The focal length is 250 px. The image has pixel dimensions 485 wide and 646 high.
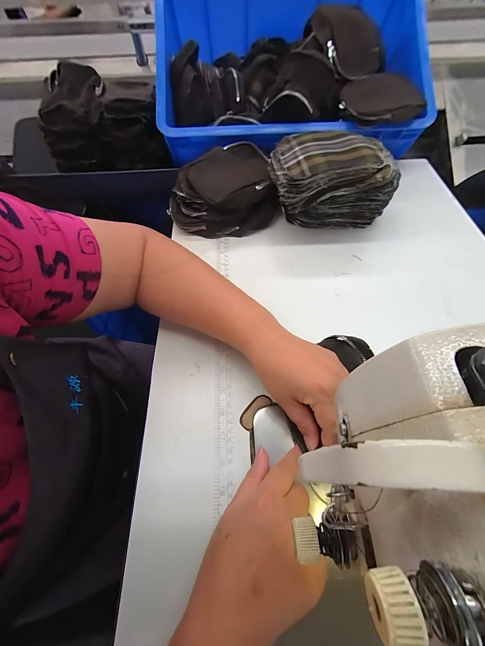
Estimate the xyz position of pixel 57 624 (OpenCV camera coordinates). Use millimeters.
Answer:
(-233, 381, 310)

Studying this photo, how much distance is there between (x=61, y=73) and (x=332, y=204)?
0.593 metres

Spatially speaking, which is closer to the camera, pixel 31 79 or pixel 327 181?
pixel 327 181

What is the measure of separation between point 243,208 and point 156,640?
19.79 inches

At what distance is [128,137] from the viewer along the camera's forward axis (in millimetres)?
535

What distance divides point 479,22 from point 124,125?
103.0 centimetres

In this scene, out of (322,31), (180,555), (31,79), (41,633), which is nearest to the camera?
(180,555)

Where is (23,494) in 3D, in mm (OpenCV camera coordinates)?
(-188, 148, 214)

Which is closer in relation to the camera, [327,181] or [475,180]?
[327,181]

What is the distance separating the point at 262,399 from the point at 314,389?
8.3 centimetres

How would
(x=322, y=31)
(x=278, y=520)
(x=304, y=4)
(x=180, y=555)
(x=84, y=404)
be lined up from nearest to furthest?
(x=278, y=520) < (x=180, y=555) < (x=84, y=404) < (x=322, y=31) < (x=304, y=4)

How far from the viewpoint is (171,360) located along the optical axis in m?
0.329

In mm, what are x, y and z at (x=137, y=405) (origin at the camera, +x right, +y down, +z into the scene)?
(-177, 140, 423)

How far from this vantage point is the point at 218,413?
0.290m

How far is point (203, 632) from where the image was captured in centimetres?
16.2

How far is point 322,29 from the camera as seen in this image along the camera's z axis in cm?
48.8

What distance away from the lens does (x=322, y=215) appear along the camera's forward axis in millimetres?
424

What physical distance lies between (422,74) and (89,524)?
1.028 metres

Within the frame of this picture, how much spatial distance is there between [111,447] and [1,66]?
3.720ft

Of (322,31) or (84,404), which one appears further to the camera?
(322,31)

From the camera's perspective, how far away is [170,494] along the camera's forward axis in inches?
9.81

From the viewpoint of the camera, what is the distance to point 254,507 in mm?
195

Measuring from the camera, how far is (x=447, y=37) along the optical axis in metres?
0.737
